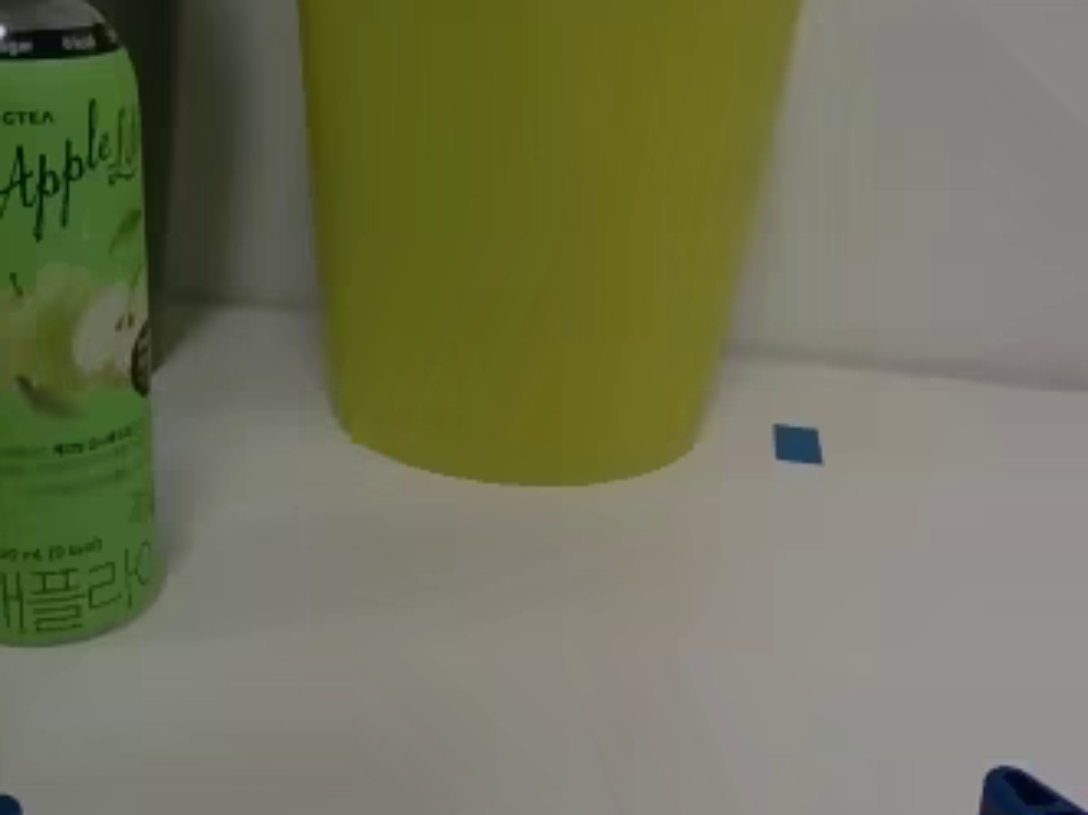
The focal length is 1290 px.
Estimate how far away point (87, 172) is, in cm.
31.6
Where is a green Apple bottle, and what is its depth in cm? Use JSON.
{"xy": [14, 149], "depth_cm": 30.5}
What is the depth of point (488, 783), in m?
0.327
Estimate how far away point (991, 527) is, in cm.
48.3
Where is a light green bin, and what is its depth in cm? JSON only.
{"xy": [540, 119], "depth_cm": 42.2}
